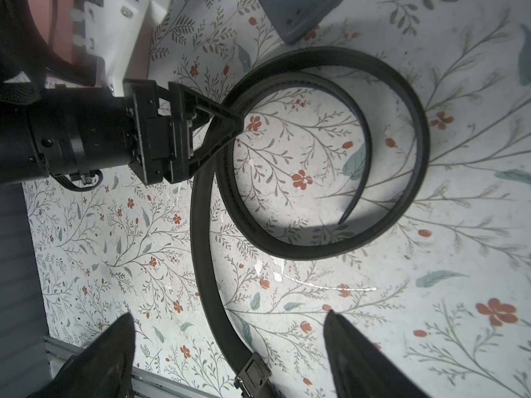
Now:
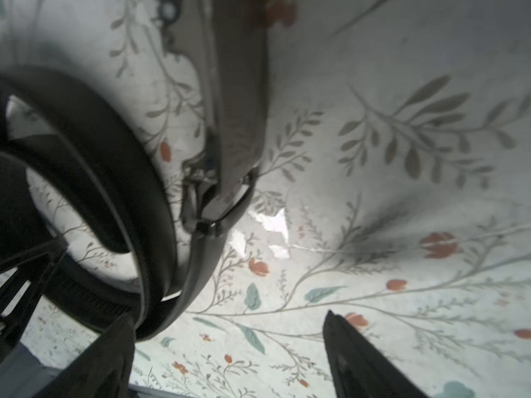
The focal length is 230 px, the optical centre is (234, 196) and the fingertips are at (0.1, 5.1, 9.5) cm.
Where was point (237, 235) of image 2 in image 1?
[259, 262]
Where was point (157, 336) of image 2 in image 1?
[180, 320]
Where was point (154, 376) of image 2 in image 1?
[158, 359]
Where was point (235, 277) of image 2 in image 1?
[250, 286]
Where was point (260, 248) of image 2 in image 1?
[268, 272]
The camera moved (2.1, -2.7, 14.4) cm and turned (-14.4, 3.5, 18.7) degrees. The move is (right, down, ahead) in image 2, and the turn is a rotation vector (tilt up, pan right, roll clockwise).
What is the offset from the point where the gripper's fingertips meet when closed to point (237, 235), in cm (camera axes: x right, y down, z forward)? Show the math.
Same point in image 1: (259, 262)
Lens distortion: small, but non-square pixels can throw off triangulation
Depth by eye ≈ 13.3 cm
Right of the camera ≈ 0.2 cm
Down from the camera ≈ 2.1 cm
From the fingertips = (right, down, depth) - fingertips = (0.2, 2.1, 13.3) - (0.1, 5.1, 9.5) = (0.1, -3.0, 3.8) cm
If I closed now, would that point be between the fingertips? no
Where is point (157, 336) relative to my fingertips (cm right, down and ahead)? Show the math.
Same point in image 1: (180, 320)
Lens distortion: small
Without the rotation = (180, 320) rotated by (14.4, -3.5, -18.7) degrees = (202, 266)
Parallax in y = 266 - 336 = -70 px
Pixels from centre = 266 - 196 = 70 px
Depth = (focal length × move down - pixels from centre × move ahead) / parallax = (230 × (-2.7) - 70 × 14.4) / (-70) = (-621 - 1008) / (-70) = -1629 / (-70) = 23.3 cm
Right of the camera ≈ -7.8 cm
Down from the camera ≈ 13.3 cm
From the fingertips = (right, down, depth) - fingertips = (-7.8, 13.3, 23.3) - (0.1, 5.1, 9.5) = (-7.9, 8.2, 13.8) cm
If I closed now, would that point be between the fingertips? no
